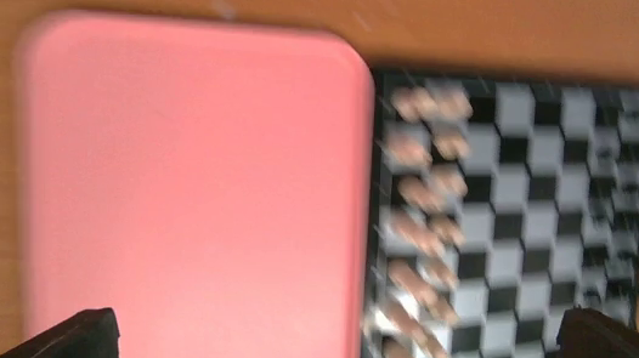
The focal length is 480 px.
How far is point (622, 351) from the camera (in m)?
0.073
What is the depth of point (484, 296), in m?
0.392
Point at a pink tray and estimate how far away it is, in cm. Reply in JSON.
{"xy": [196, 152], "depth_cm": 32.4}
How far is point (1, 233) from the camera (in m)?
0.295
